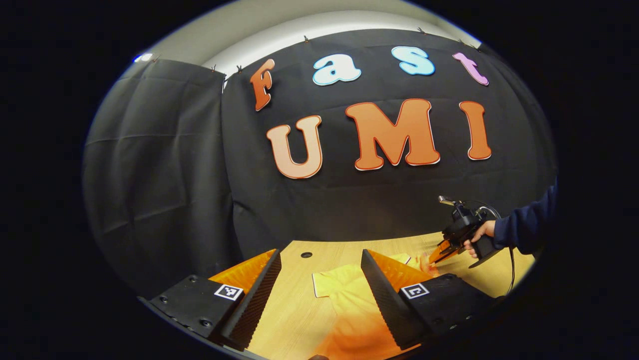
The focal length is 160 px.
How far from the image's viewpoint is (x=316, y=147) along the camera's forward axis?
2.388 feet

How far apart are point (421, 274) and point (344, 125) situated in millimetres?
693

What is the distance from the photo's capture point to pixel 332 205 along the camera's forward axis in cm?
77.7

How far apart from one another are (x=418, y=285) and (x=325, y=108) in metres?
0.767

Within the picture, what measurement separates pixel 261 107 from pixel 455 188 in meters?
1.120

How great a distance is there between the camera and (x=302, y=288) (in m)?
0.459

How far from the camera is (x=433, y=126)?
20.89 inches

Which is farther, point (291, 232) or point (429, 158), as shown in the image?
point (291, 232)

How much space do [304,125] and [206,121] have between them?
2.214 ft

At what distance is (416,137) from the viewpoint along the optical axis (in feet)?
1.879

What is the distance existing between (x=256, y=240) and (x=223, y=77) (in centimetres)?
145.4

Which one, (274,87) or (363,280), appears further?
(274,87)

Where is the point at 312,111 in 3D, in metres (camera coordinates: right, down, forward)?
(-0.033, -0.393, 0.691)

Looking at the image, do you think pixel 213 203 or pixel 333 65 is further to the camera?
pixel 213 203

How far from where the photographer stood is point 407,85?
0.518 m

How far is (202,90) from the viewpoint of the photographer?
28.12 inches

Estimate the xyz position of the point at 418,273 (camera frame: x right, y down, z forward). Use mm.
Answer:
(76, 77, 86)

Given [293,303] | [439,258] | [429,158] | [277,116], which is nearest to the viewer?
[439,258]

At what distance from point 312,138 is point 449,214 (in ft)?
2.679

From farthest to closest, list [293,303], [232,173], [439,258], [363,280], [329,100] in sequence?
[232,173] → [329,100] → [363,280] → [293,303] → [439,258]

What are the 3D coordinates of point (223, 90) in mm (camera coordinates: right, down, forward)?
(-698, -774, 814)

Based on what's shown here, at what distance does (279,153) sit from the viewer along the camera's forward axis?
0.793 m

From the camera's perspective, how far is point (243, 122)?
0.810 metres
